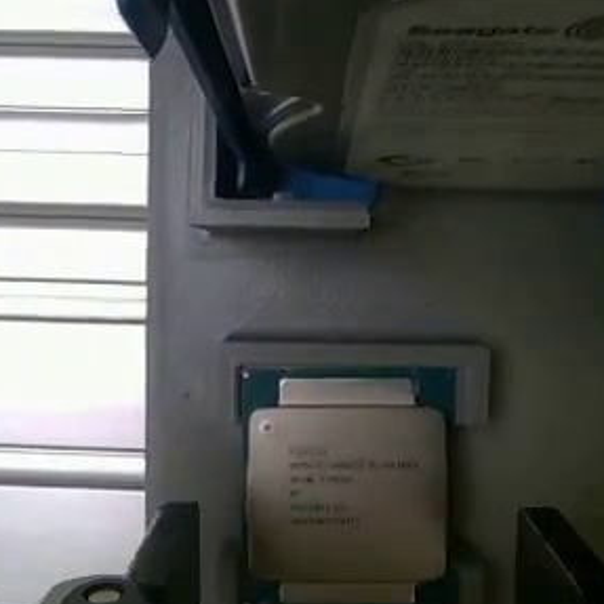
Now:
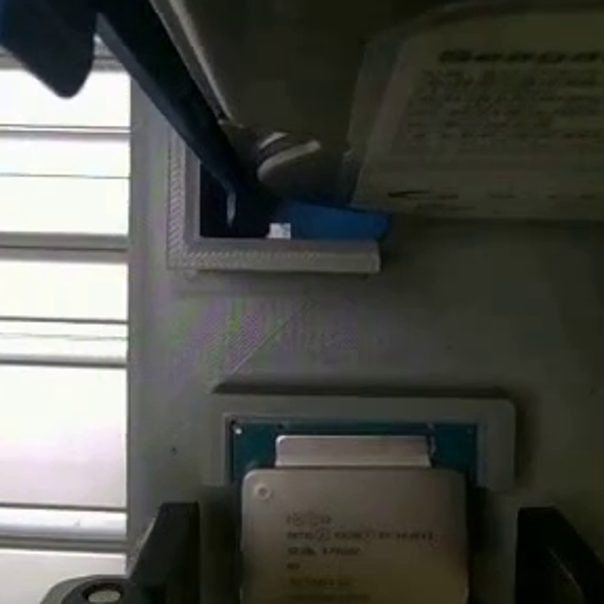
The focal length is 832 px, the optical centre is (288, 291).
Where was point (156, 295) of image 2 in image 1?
[173, 254]
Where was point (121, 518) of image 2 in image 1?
[140, 458]
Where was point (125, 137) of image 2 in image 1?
[142, 117]
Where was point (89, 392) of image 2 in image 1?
[110, 346]
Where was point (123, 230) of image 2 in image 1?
[141, 200]
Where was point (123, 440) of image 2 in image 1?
[141, 389]
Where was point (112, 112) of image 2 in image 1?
[128, 96]
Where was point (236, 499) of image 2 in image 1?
[243, 436]
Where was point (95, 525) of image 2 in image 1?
[117, 465]
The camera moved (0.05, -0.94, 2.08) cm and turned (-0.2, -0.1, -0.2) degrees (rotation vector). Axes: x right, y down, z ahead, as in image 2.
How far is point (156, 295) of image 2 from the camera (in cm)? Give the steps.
Match in image 1: (173, 254)
Lens distortion: small
Corrected for the turn = (173, 254) rotated by (0.2, 0.1, 0.2) degrees = (175, 251)
Disparity in y = 251 - 295 = -44 px
Pixels from centre = 251 - 291 = -40 px
Depth = (focal length × move down - pixels from centre × move ahead) / disparity = (832 × (-0.94) - (-40) × 2.08) / (-44) = (-782.08 - (-83.2)) / (-44) = -698.88 / (-44) = 15.9 cm
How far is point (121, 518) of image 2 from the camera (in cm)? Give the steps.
Match in image 1: (140, 458)
Lens distortion: small
Corrected for the turn = (140, 458) rotated by (0.2, 0.1, 0.2) degrees = (141, 454)
Disparity in y = 454 - 518 = -64 px
Pixels from centre = 454 - 291 = 163 px
Depth = (focal length × move down - pixels from centre × move ahead) / disparity = (832 × (-0.94) - 163 × 2.08) / (-64) = (-782.08 - 339.04) / (-64) = -1121.12 / (-64) = 17.5 cm
